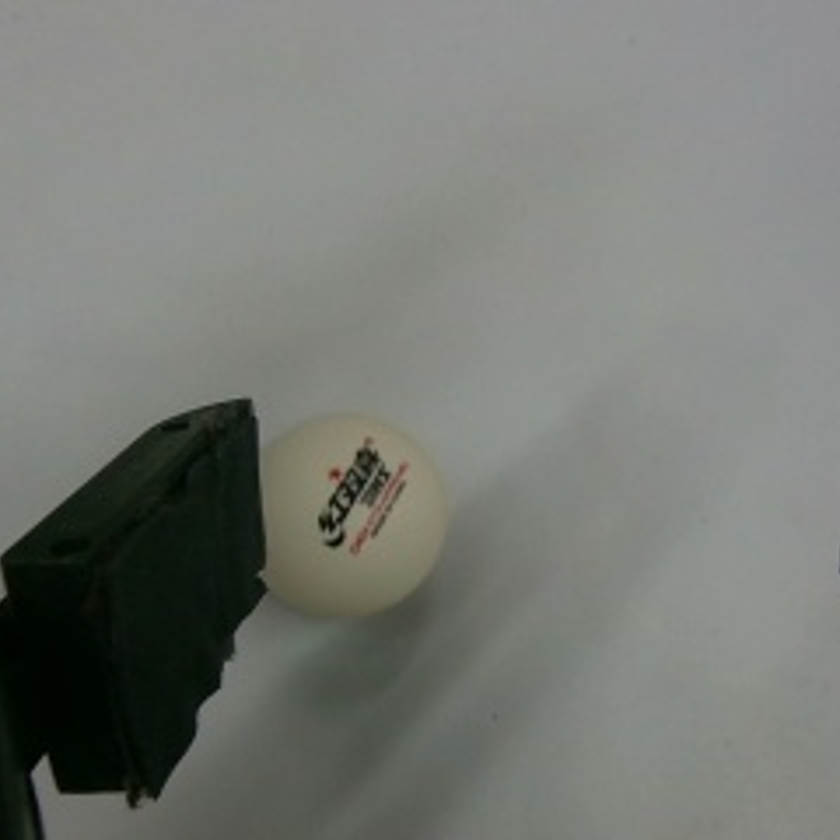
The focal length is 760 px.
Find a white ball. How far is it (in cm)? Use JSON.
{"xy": [348, 477], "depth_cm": 13.4}
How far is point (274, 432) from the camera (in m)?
0.175
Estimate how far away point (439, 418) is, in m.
0.184
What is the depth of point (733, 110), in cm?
24.5
